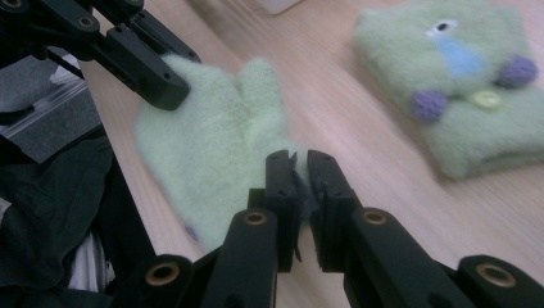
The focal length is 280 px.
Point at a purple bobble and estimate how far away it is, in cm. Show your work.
Pixel: (518, 73)
Edges: (517, 55), (517, 86)
Size in pixels = 86 − 55 = 31 px
Actual size ≈ 1.4 cm
Distance from the camera = focal length × actual size ÷ size in pixels = 280 × 1.4 ÷ 31 = 12.6 cm
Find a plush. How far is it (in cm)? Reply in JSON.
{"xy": [443, 49], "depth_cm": 13.7}
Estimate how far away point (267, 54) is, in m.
0.19
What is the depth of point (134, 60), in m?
0.10
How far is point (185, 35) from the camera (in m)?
0.22
